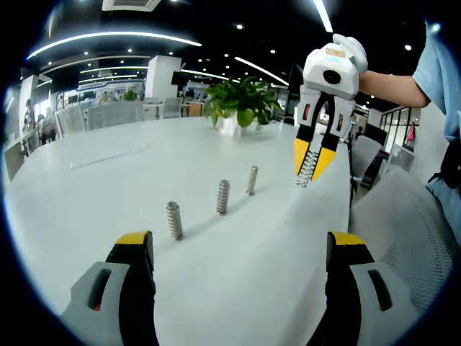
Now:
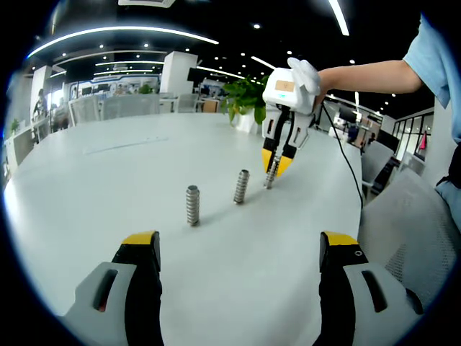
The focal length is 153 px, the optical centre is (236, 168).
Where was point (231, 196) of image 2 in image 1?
[215, 206]
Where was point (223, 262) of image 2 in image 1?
[208, 274]
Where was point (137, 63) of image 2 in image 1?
[122, 69]
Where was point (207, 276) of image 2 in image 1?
[193, 289]
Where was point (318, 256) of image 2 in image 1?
[304, 262]
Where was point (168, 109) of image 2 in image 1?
[153, 115]
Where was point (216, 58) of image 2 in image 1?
[200, 60]
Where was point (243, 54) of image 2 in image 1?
[226, 55]
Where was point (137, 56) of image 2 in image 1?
[122, 62]
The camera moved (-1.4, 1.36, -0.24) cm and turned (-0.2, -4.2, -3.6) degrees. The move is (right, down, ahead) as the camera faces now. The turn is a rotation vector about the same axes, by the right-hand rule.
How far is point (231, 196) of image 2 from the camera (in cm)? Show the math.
Same point in image 1: (215, 206)
Lens distortion: small
With the camera's turn undone = (215, 206) rotated by (0.2, 4.2, 3.6) degrees = (224, 204)
Parallax in y = 204 − 196 = 8 px, too small to triangulate
Depth ≈ 25.6 cm
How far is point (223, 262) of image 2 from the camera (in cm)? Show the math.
Same point in image 1: (208, 274)
Lens distortion: too large to triangulate
Depth ≈ 14.3 cm
